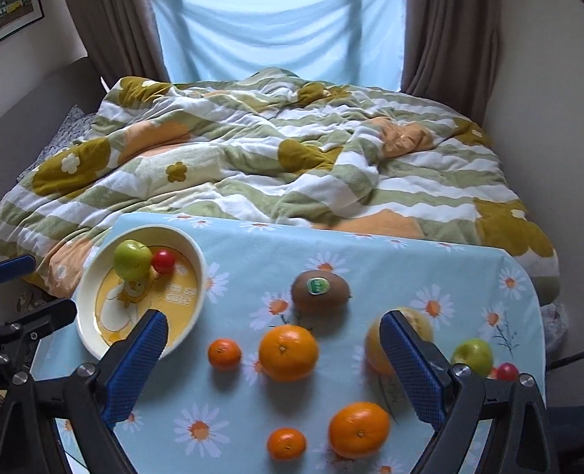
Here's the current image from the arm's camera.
Q1. At what distance from the camera does the small red fruit at (163, 261) appear?
A1. 12.3 inches from the camera.

Q2. Measure the straight-line distance from the spot at pixel (246, 126) to the cream bowl at (84, 313).
A2. Somewhere around 29.1 inches.

Q3. How far is it from the small green apple at (473, 356) over to the spot at pixel (153, 274)?
A3. Looks like 15.9 inches.

Q4. How long would a straight line from the small red fruit at (163, 261) to the kiwi at (320, 292) be?
A4. Close to 7.8 inches.

Q5. Let me know the depth of the small green apple at (473, 356).
A5. That's 8.4 inches.

Q6. Which is further into the scene, the kiwi at (320, 292) or the spot at pixel (246, 126)?
A6. The more distant is the spot at pixel (246, 126).

Q7. distance camera the spot at pixel (153, 274)
A7. Close to 12.9 inches.

